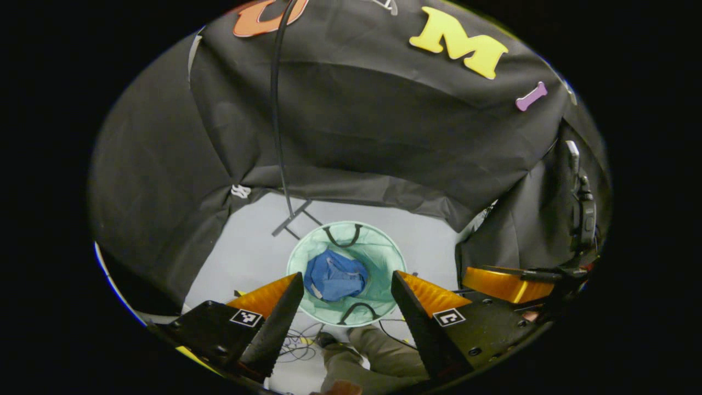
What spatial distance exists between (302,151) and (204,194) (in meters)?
0.649

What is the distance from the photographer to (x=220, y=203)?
88.6cm

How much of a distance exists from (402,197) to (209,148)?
1082 mm

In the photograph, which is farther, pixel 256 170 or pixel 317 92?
pixel 256 170

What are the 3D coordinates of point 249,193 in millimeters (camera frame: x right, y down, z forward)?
(-673, -60, 1035)

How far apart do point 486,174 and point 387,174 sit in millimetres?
519

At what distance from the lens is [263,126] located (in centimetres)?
63.2

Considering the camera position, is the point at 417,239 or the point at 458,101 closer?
the point at 458,101

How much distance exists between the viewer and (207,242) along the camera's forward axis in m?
0.783

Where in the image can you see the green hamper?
(384, 255)

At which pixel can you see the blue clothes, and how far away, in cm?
[334, 276], 64.6 cm

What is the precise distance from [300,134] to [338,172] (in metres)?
0.285

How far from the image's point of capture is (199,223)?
2.483ft

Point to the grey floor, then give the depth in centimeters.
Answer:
[241,258], 81.8 centimeters

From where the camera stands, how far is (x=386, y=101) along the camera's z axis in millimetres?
505

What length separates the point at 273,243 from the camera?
0.910m

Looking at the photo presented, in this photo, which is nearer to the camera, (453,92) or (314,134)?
(453,92)

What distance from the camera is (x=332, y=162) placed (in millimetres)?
785

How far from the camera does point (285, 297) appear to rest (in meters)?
0.104

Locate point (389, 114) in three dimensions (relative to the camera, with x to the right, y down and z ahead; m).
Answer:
(0.142, -0.352, 0.550)
